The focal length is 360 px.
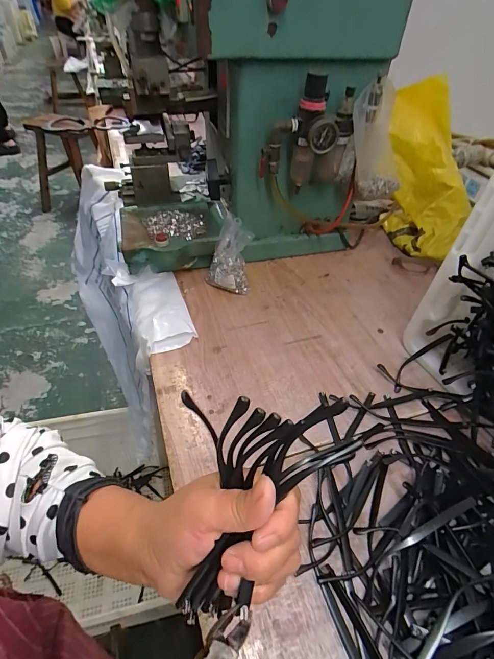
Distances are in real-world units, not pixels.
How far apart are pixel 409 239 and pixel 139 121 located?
0.566 meters

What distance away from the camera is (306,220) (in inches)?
25.57

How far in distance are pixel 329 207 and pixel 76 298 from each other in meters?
1.426

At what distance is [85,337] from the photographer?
1.518m

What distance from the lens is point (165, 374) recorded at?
0.480 metres

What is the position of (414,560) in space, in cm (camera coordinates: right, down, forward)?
(15.3, 21.1, 32.6)

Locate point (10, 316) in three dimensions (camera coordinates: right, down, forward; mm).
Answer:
(-1072, -59, 1612)

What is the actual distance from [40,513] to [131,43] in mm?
640

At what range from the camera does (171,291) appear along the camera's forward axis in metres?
0.593

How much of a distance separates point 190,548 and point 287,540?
0.055 m

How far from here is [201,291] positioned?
607mm

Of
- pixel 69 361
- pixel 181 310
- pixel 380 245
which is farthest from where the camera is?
pixel 69 361

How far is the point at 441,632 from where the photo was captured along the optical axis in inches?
10.60

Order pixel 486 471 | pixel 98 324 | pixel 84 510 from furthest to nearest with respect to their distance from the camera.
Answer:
pixel 98 324 → pixel 486 471 → pixel 84 510

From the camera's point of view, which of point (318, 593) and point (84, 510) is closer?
point (84, 510)

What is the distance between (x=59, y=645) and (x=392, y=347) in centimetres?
52.3

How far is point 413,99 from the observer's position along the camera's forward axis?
66.1cm

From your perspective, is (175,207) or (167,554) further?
(175,207)

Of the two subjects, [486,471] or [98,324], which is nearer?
[486,471]

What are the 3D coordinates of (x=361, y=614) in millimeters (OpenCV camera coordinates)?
(98, 243, 302)

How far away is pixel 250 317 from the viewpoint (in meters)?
0.564

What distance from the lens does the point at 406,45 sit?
48.5 cm

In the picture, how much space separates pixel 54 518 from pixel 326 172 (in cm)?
55.6
